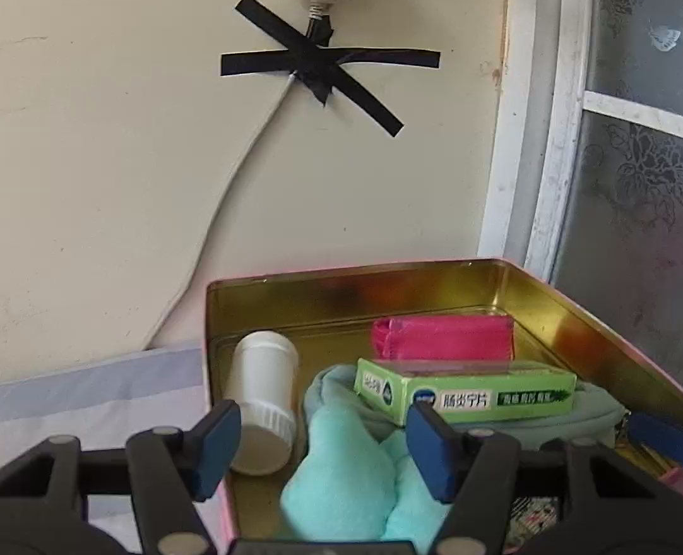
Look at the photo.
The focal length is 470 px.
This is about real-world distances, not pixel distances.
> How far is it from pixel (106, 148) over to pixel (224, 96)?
About 10.6 cm.
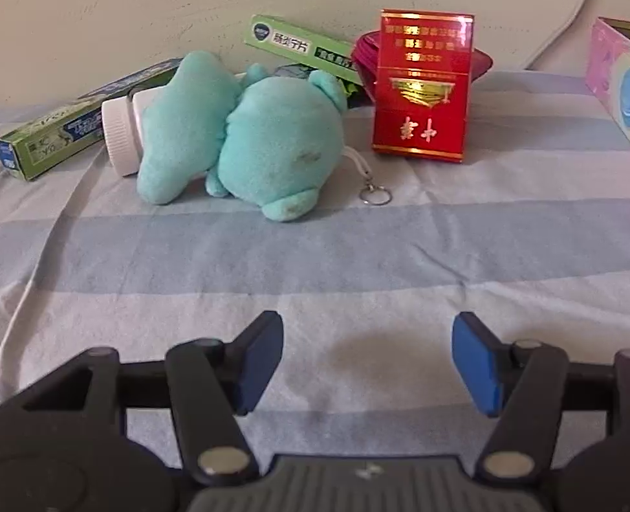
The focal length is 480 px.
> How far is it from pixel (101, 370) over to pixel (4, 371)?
About 12.8 cm.
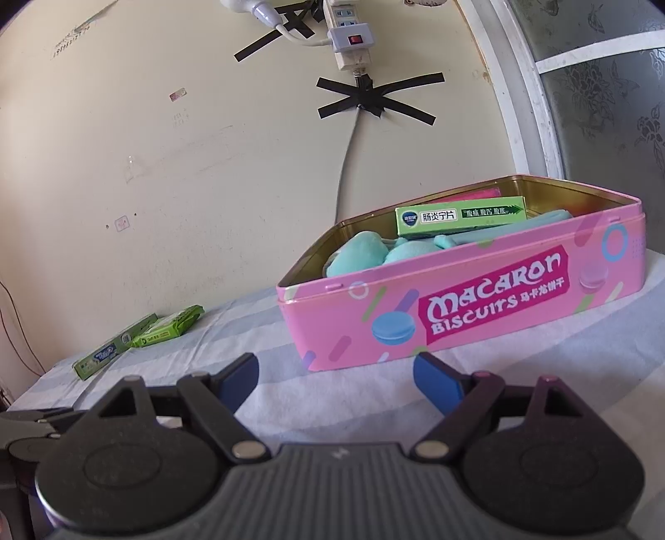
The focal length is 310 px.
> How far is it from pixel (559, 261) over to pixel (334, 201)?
About 38.8 cm.
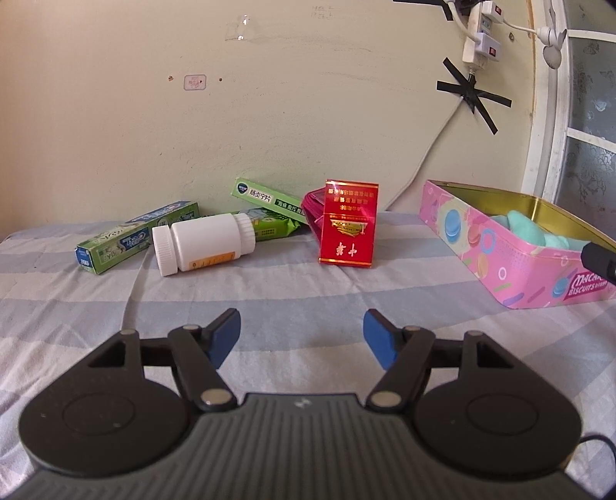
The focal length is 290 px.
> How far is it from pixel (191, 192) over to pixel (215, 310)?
About 26.5 cm.
